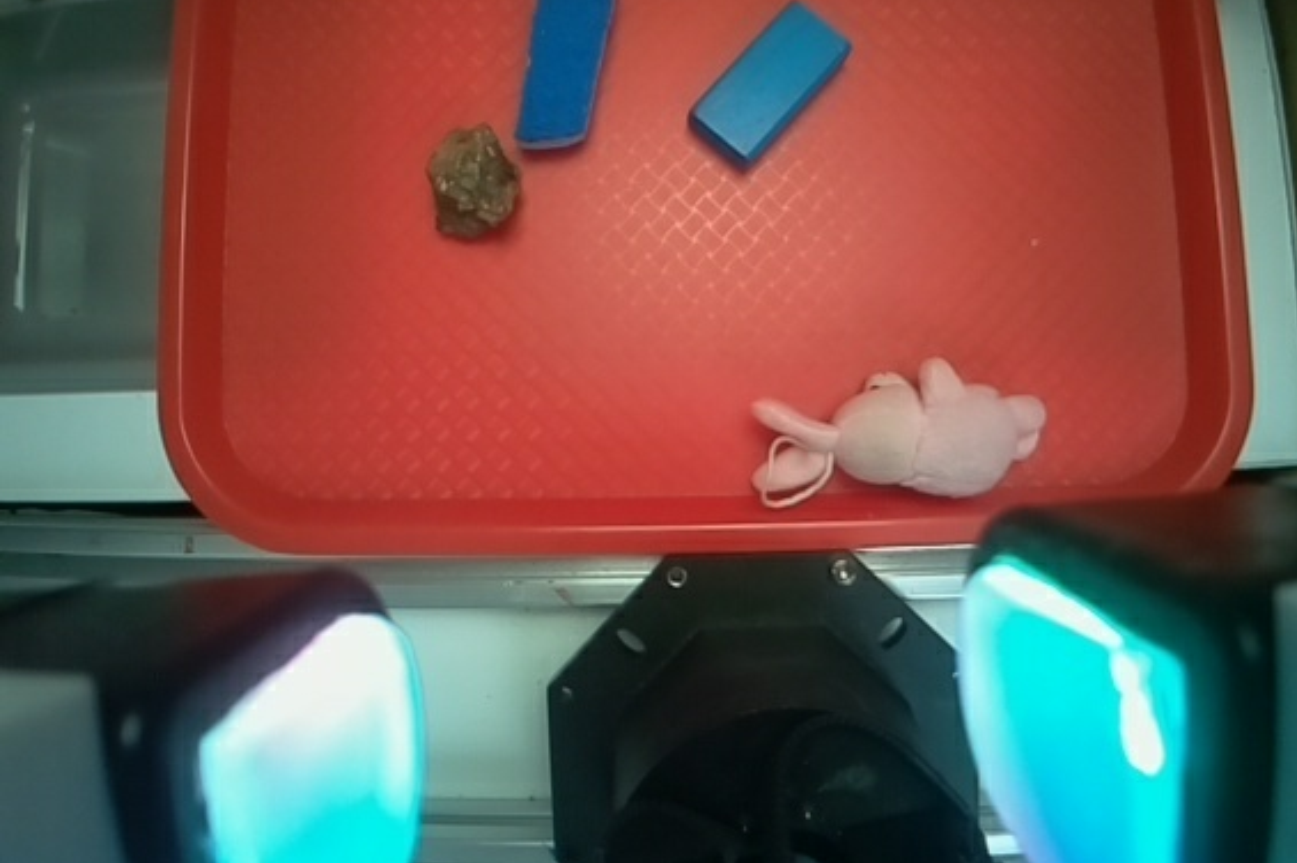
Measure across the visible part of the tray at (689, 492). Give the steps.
True size ≈ 40.7 cm
Edge pixels: (168, 173), (1233, 173)
Size in the image = 1233 − 168 = 1065 px
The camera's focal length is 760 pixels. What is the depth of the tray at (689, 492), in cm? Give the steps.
Distance from the camera = focal length × true size ÷ size in the image = 760 × 40.7 ÷ 1065 = 29.0 cm
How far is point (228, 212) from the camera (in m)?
0.288
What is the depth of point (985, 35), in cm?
29.9
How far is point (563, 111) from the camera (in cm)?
27.8
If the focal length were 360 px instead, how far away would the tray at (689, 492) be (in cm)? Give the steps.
Distance from the camera = focal length × true size ÷ size in the image = 360 × 40.7 ÷ 1065 = 13.8 cm
